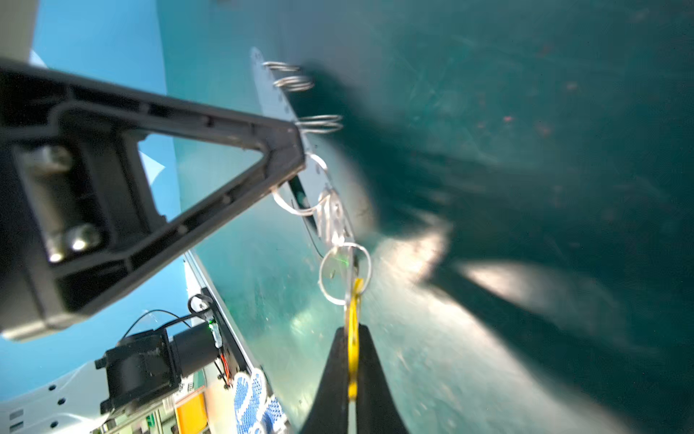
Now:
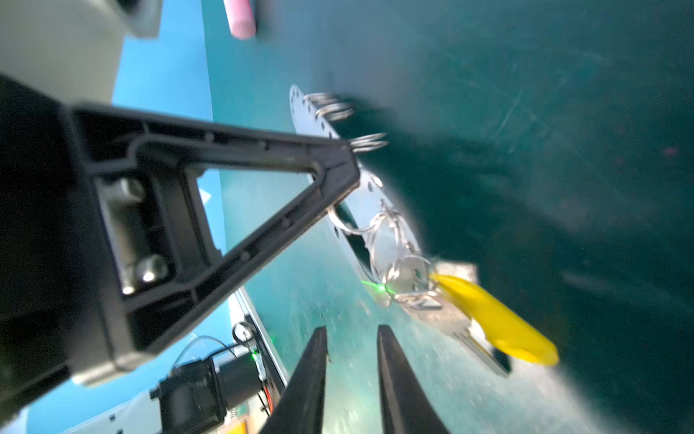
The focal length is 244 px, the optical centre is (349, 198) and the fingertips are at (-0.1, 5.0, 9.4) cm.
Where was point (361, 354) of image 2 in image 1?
[307, 308]
